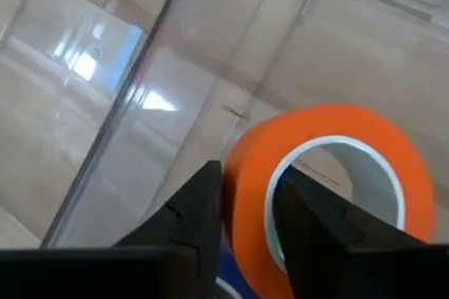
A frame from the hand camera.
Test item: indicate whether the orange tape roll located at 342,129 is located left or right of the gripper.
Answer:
right
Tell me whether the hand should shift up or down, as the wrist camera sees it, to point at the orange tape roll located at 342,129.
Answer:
up
